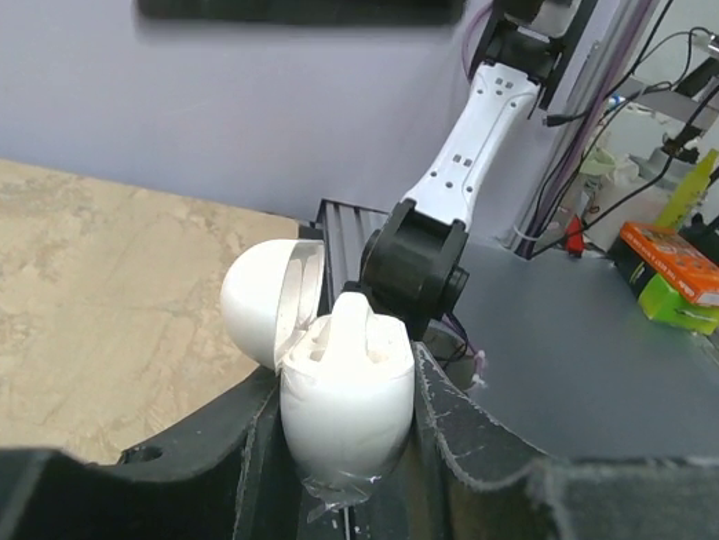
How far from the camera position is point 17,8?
0.591m

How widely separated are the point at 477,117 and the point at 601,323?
366 millimetres

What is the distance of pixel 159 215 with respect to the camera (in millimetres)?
630

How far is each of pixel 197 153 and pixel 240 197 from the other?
0.080 meters

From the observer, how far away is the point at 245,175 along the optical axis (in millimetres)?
723

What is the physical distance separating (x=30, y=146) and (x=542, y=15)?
60.6 cm

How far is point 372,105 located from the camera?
68.9cm

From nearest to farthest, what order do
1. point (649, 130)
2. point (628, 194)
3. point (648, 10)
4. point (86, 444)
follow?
1. point (86, 444)
2. point (648, 10)
3. point (628, 194)
4. point (649, 130)

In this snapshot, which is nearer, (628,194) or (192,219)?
(192,219)

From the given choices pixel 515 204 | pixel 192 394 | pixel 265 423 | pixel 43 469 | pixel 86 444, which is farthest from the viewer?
pixel 515 204

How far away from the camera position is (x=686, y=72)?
2.292 feet

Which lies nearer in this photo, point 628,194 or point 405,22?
point 405,22

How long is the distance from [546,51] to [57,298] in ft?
1.640

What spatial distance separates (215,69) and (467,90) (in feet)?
1.036

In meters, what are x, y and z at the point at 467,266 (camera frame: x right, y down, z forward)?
(0.145, -0.005, 0.716)

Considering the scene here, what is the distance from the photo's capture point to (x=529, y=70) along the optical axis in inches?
19.69

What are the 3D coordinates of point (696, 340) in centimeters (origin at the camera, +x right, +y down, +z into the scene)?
(47.0, 9.9, 72.1)

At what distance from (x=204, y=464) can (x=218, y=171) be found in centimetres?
68.6

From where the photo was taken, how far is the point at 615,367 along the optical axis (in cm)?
61.5

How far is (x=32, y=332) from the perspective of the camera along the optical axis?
0.439 metres

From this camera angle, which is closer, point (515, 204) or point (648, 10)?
point (648, 10)

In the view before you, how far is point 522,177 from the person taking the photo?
0.753 meters

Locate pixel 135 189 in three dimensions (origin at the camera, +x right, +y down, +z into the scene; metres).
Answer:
(-0.271, -0.098, 0.662)
